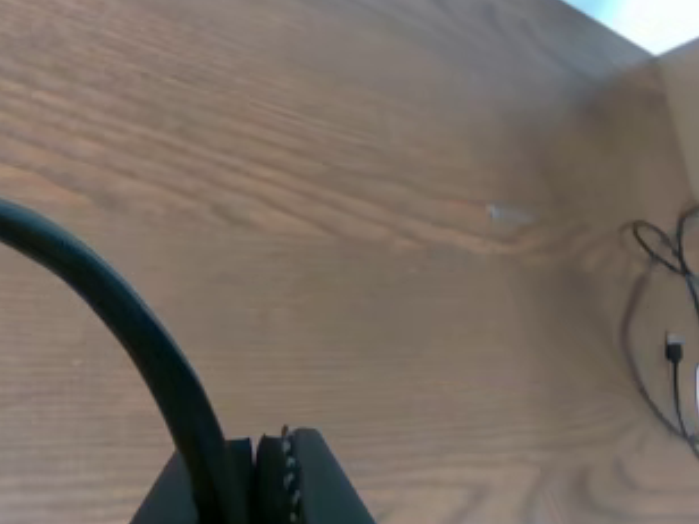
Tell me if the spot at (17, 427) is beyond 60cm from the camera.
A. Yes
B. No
B. No
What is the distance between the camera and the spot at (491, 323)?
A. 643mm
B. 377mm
A. 643mm
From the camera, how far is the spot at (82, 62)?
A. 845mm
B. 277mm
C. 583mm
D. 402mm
D. 402mm
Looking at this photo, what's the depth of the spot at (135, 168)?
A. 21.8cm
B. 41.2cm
B. 41.2cm
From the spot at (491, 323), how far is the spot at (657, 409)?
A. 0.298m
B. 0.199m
A. 0.298m
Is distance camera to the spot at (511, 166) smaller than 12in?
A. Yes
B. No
B. No
